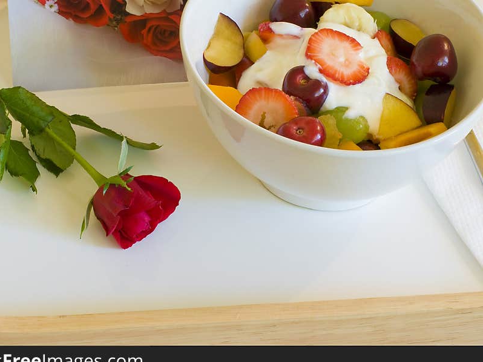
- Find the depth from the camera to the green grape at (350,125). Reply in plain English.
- From the lens, the green grape at (350,125) is about 49.6cm away.
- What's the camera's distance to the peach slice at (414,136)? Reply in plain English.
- Looking through the camera, the peach slice at (414,136) is about 49.4cm away.
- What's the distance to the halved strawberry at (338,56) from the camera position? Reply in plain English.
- The halved strawberry at (338,56) appears at a camera distance of 50.8cm.
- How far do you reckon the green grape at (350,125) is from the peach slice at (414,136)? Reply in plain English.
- The Euclidean distance from the green grape at (350,125) to the peach slice at (414,136) measures 3.4cm.
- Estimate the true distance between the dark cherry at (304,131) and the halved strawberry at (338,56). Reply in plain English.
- The distance from the dark cherry at (304,131) to the halved strawberry at (338,56) is 6.1cm.
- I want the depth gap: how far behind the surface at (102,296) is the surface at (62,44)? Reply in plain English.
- How much farther the surface at (62,44) is than the surface at (102,296) from the camera: 10.5cm.
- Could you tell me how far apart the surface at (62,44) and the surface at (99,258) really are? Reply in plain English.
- The distance of the surface at (62,44) from the surface at (99,258) is about 16.4cm.
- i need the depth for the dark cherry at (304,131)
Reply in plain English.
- The dark cherry at (304,131) lies at roughly 47.0cm from the camera.
